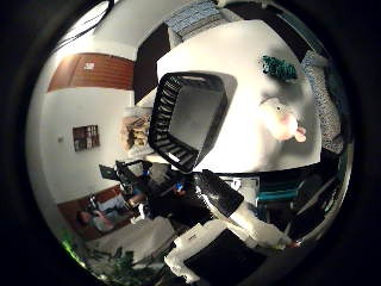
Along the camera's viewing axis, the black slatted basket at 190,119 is 17.5 in out.
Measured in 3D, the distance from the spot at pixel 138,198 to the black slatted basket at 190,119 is 33.1 in.
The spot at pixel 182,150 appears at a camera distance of 18.6 in.
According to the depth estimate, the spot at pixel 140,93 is 79.8 in from the camera.
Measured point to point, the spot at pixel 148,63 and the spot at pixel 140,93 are 33.7 in apart.
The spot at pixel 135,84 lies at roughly 85.7 in from the camera.
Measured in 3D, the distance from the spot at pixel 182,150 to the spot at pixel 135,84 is 116.1 in.
